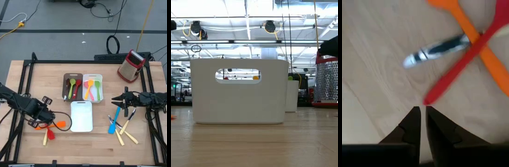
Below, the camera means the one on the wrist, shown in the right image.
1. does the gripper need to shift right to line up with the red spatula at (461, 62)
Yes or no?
yes
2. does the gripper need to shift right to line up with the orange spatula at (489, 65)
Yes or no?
yes
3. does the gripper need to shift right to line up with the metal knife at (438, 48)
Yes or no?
yes
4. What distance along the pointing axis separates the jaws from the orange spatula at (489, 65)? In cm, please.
The orange spatula at (489, 65): 9.0 centimeters.
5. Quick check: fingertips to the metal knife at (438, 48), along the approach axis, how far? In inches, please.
The metal knife at (438, 48): 4.1 inches.
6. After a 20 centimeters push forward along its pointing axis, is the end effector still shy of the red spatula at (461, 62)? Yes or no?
no
